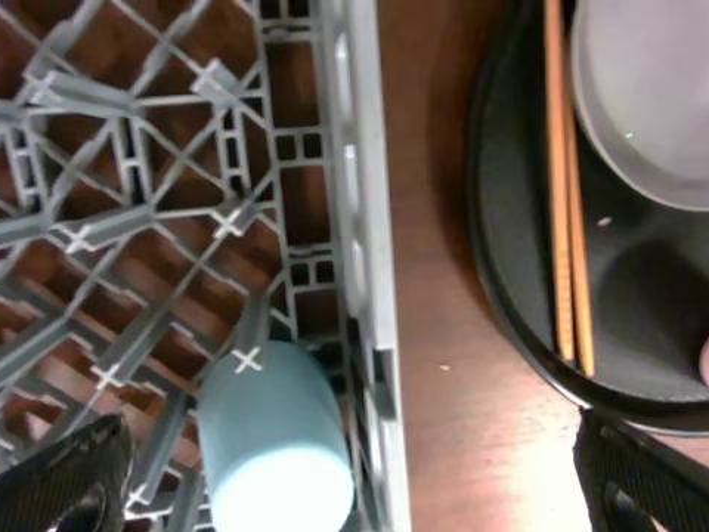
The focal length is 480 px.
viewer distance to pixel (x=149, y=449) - 22 centimeters
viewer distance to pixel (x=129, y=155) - 24 centimeters
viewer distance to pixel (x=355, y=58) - 16 centimeters
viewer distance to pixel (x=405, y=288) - 29 centimeters
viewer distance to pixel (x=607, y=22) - 26 centimeters
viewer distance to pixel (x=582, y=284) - 29 centimeters
